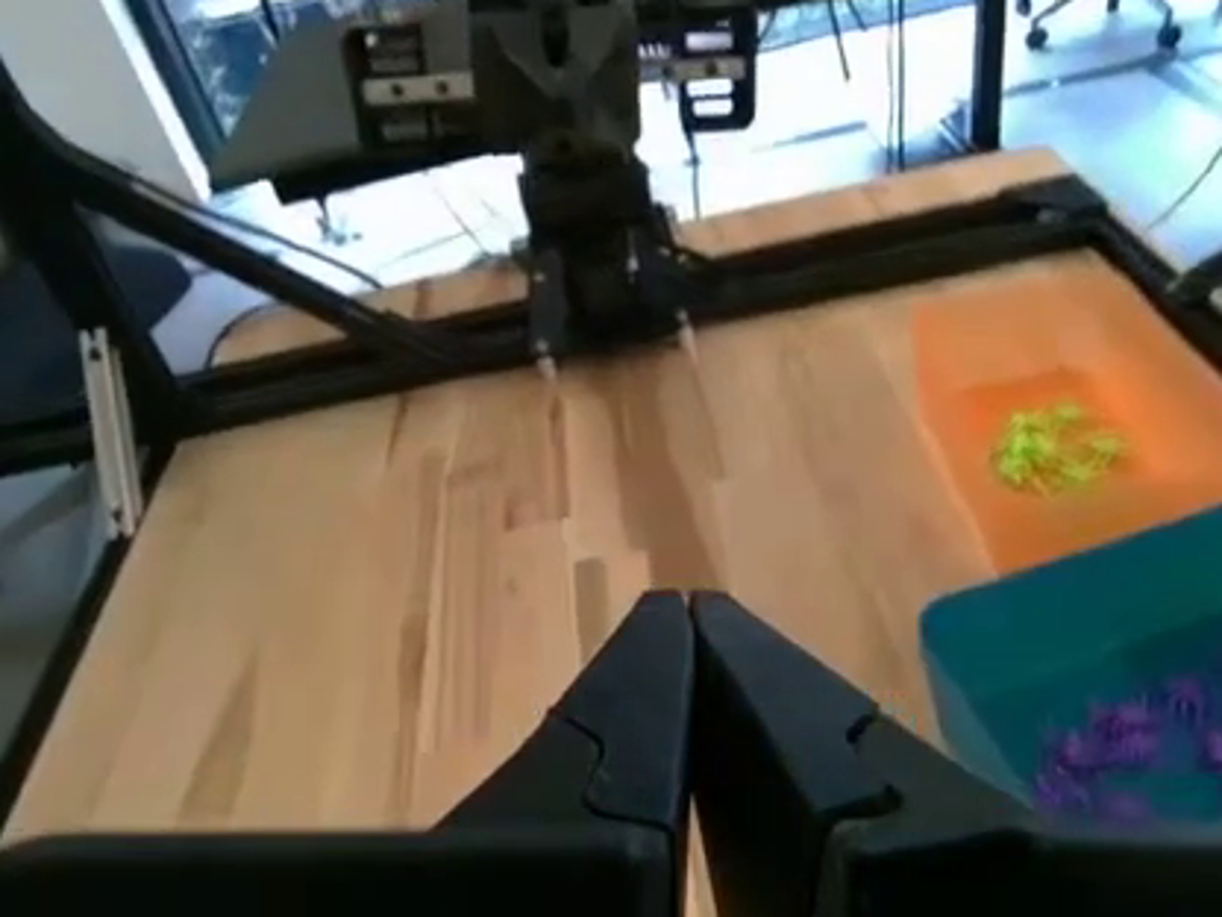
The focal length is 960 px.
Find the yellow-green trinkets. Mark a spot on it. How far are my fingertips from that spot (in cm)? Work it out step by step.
Where the fingertips would meet: pixel (698, 629), depth ≈ 10.9 cm
Yellow-green trinkets: pixel (1058, 445), depth ≈ 55.5 cm
Forward = object depth - fingertip depth = 55.5 - 10.9 = 44.6 cm
Right of the fingertips ≈ 25.4 cm
Down from the fingertips ≈ -3.1 cm
Straight-line distance = √(forward² + right² + down²) = √(44.6² + 25.4² + (-3.1)²) = 51.4 cm
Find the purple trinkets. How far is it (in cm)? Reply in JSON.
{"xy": [1108, 730], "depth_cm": 41.3}
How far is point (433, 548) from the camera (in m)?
0.60
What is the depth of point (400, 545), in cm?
61.2
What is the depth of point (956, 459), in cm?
56.6
